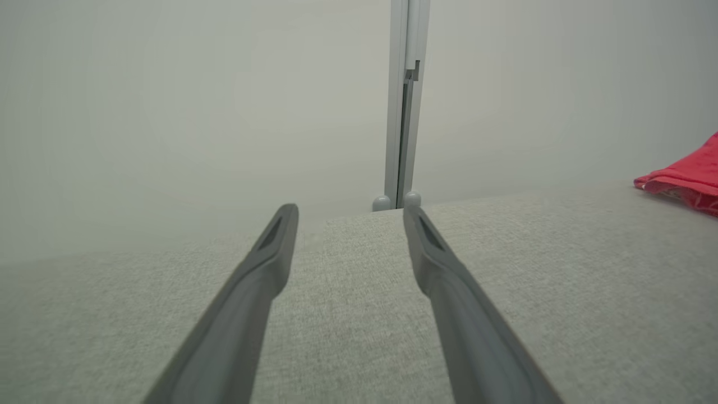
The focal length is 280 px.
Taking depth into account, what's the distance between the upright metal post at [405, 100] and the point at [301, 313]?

approximately 18.3 in

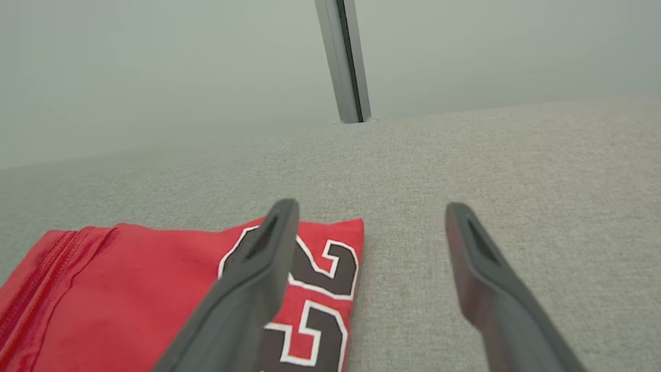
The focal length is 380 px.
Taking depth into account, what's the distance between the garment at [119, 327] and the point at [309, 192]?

approximately 6.3 in

